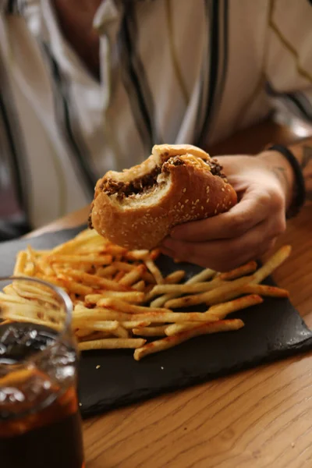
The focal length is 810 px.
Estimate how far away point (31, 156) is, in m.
0.966
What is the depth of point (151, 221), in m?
0.589
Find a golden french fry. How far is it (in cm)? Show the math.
Location: (187, 336)
Edge pixels: (134, 352), (242, 320)
Size in the image = √((242 − 134)² + (352 − 320)²) = 113 px
Physical size ≈ 8.1 cm
Distance = focal length × physical size / size in the image = 810 × 8.1 / 113 = 58.1 cm
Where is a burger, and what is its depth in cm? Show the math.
Location: (159, 196)
Edge pixels: (89, 222), (221, 172)
Size in the image = √((221 − 89)² + (222 − 172)²) = 141 px
Physical size ≈ 10.3 cm
Distance = focal length × physical size / size in the image = 810 × 10.3 / 141 = 59.2 cm
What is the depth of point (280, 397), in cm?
55.3
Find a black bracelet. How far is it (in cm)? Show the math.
Location: (298, 180)
Edge pixels: (285, 147), (299, 211)
Size in the image = √((299 − 285)² + (211 − 147)²) = 66 px
Physical size ≈ 5.9 cm
Distance = focal length × physical size / size in the image = 810 × 5.9 / 66 = 72.4 cm
